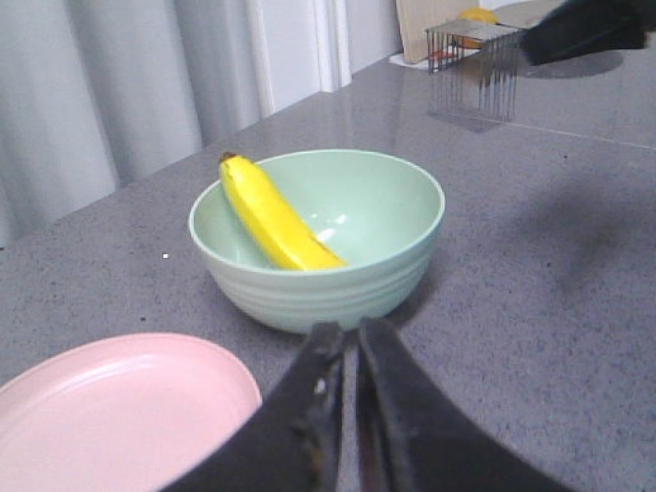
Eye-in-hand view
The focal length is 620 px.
<question>Compute the depth of the spot at column 269, row 58 in camera coordinates.</question>
<answer>0.865m.</answer>
<question>distance from the spot at column 53, row 218 to the spot at column 366, row 225?</question>
<answer>0.371m.</answer>
<question>Need depth of the spot at column 642, row 386 from the camera.</question>
<answer>0.429m.</answer>
<question>The spot at column 53, row 218 or the spot at column 353, row 243: which one is nearer the camera?</question>
<answer>The spot at column 353, row 243.</answer>
<question>Work out how far the spot at column 642, row 386 is from the spot at column 42, row 8.</question>
<answer>0.633m.</answer>
<question>Give the depth of the spot at column 535, row 239 relative to the camera.</question>
<answer>0.590m.</answer>
<question>How far is the spot at column 535, row 239 away from the spot at column 269, row 58?</question>
<answer>0.469m.</answer>
<question>How far away does the spot at column 366, row 225 sit from the point where this was shot?</question>
<answer>0.567m.</answer>
